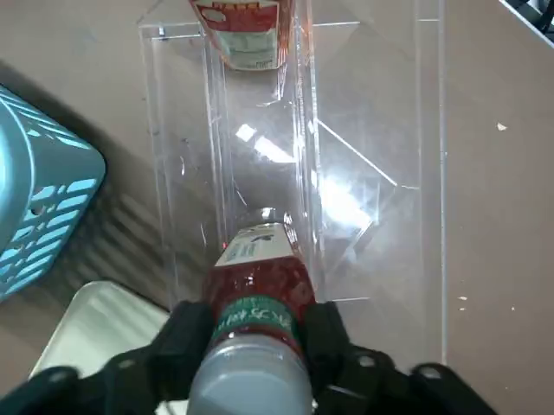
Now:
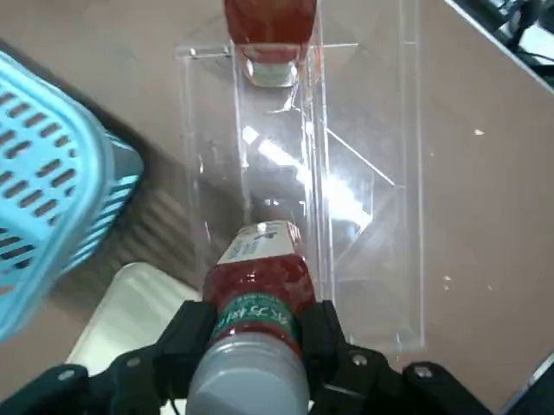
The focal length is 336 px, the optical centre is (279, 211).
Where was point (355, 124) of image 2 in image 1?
[355, 116]
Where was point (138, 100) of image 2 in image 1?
[98, 89]
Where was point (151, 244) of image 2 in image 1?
[115, 258]
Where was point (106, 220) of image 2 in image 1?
[60, 232]
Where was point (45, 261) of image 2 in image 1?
out of view
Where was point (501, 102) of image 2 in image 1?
[529, 90]
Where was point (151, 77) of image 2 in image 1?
[113, 61]
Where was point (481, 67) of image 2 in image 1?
[505, 48]
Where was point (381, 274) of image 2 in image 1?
[385, 293]
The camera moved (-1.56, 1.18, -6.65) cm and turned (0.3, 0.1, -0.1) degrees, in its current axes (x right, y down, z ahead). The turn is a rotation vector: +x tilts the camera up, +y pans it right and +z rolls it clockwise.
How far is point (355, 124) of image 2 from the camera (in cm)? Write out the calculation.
Match in image 1: (355, 116)
Lens distortion: small
Without the rotation = (355, 116) rotated by (-0.3, -0.1, 0.1) degrees = (354, 118)
Parallax in y = 118 - 124 = -6 px, too small to triangulate
Estimated depth ~ 42.8 cm
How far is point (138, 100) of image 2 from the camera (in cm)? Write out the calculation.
Match in image 1: (98, 89)
Lens distortion: small
Without the rotation = (98, 89) rotated by (-0.3, -0.1, 0.1) degrees = (98, 91)
Parallax in x = 98 - 138 = -40 px
Pixels from centre = 98 - 279 = -181 px
Depth = (focal length * move right - pixels from centre * move ahead) / parallax = (336 * (-1.56) - (-181) * (-6.65)) / (-40) = (-524.16 - 1203.65) / (-40) = -1727.81 / (-40) = 43.2 cm
